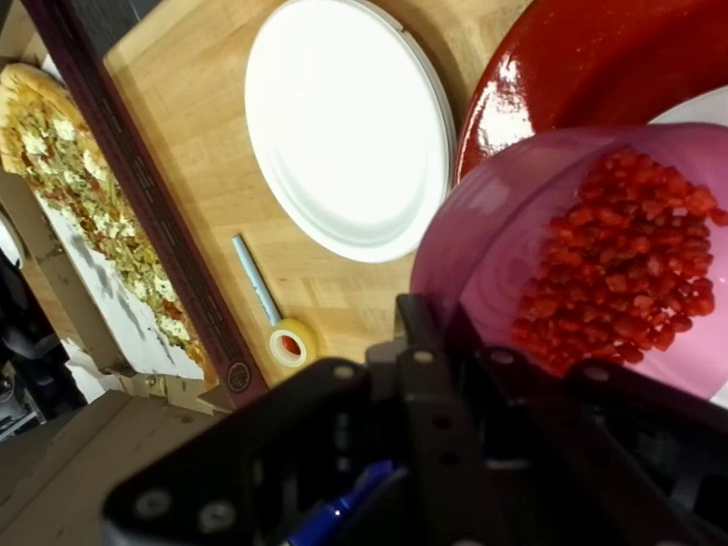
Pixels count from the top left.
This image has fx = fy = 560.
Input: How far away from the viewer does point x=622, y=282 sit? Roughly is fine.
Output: Maybe 7 inches.
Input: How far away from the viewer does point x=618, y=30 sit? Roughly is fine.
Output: Maybe 8 inches.
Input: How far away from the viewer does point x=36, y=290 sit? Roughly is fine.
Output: Maybe 39 inches.
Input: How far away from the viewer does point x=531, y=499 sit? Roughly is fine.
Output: Maybe 4 inches.
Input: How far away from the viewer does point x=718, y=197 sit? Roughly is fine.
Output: Maybe 7 inches.
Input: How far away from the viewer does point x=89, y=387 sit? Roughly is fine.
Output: Maybe 39 inches.
